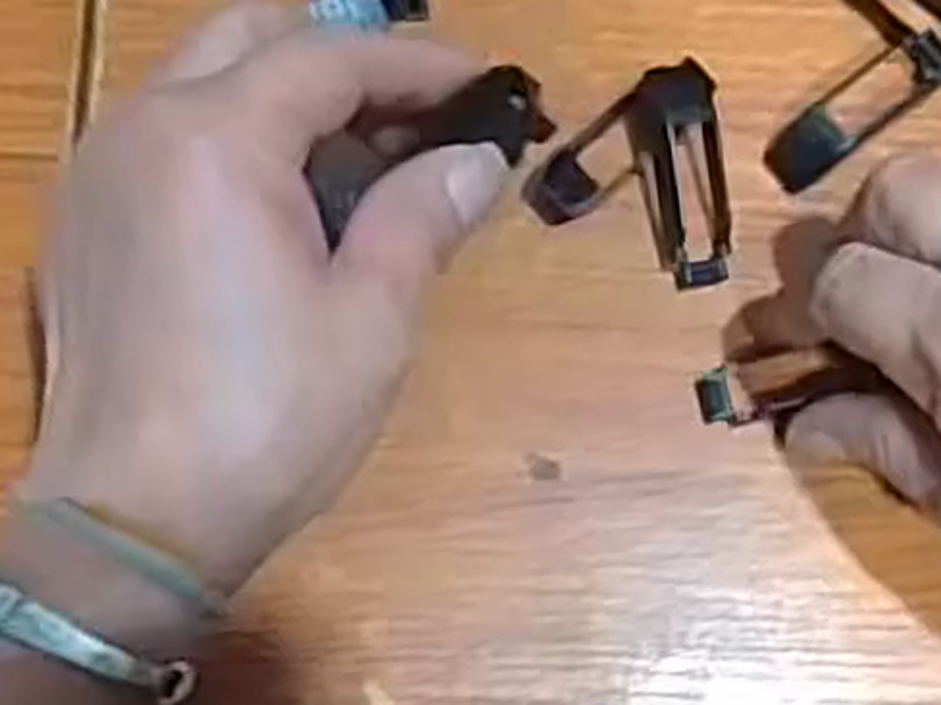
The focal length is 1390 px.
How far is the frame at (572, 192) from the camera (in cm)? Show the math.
Edge pixels: (686, 57), (686, 291)
True size ~ 6.1 cm
Size in pixels = 291 - 57 = 234 px
Depth = focal length * true size / size in pixels = 1390 * 6.1 / 234 = 36.2 cm
